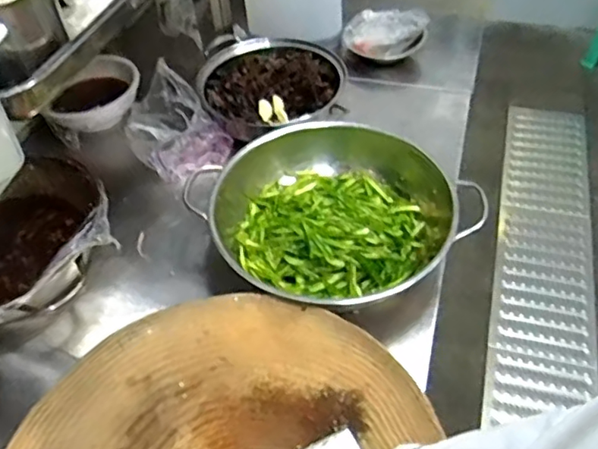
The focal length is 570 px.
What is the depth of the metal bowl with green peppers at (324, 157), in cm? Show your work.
Edges: (183, 203), (488, 203)
Actual size ~ 44.5 cm
Size in the image = 488 - 183 = 305 px
Distance from the camera = focal length * actual size / size in the image = 570 * 44.5 / 305 = 83.2 cm
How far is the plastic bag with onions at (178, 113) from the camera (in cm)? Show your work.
Edges: (151, 81), (228, 159)
Actual size ~ 18.4 cm
Size in the image = sqrt((228 - 151)**2 + (159 - 81)**2) = 110 px
Distance from the camera = focal length * actual size / size in the image = 570 * 18.4 / 110 = 95.3 cm
